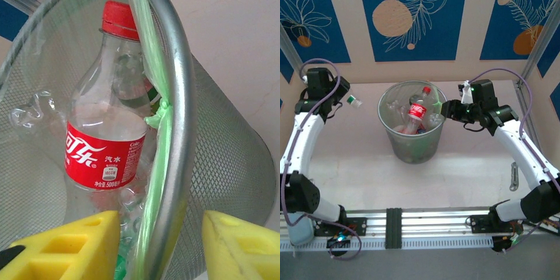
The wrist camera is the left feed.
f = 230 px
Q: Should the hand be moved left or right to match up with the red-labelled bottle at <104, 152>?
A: left
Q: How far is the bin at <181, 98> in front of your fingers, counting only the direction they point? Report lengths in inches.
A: 0.5 inches
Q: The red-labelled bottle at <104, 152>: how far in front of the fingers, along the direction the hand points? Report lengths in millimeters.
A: 72 millimeters
